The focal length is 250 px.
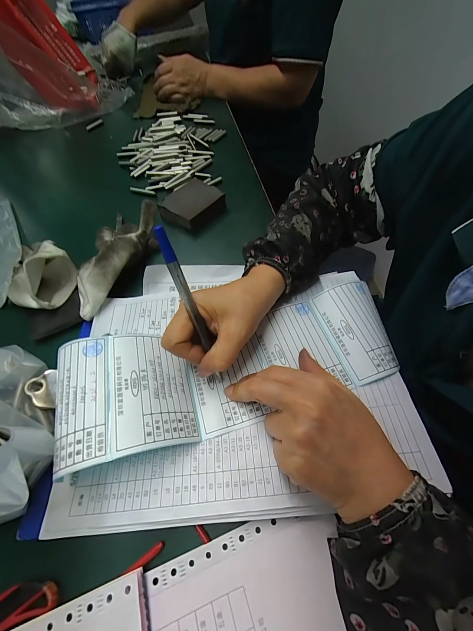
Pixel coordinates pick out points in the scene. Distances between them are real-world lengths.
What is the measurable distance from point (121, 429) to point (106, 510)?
0.202ft

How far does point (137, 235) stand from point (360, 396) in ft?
0.994

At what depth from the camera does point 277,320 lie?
0.847 feet

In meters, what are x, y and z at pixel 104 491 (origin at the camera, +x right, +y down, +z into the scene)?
(-0.099, 0.133, 0.187)

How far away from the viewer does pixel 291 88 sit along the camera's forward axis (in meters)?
0.567

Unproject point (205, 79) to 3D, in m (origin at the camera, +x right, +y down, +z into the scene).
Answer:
(-0.075, -0.574, 0.605)

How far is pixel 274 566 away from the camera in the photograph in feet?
0.550

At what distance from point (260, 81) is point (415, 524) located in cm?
80.9

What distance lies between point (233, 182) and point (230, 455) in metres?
0.402

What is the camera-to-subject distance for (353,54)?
2.230 ft

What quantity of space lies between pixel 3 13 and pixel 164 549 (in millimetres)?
916

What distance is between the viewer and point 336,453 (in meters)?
0.155

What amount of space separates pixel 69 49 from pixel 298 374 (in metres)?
1.114

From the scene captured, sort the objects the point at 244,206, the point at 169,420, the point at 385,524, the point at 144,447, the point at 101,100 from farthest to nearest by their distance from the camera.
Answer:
the point at 101,100, the point at 244,206, the point at 169,420, the point at 144,447, the point at 385,524

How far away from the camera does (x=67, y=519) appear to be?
182 millimetres

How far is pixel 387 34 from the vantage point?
72.8cm

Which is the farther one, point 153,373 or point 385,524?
point 153,373

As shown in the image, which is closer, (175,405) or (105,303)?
(175,405)

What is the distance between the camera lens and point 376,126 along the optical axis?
0.988m

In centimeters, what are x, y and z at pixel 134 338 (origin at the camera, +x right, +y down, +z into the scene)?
(-9.3, 2.1, 22.5)

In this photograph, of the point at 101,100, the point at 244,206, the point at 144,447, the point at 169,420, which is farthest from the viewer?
the point at 101,100

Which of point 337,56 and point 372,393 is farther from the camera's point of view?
point 337,56

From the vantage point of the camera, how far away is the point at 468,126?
17.8 cm
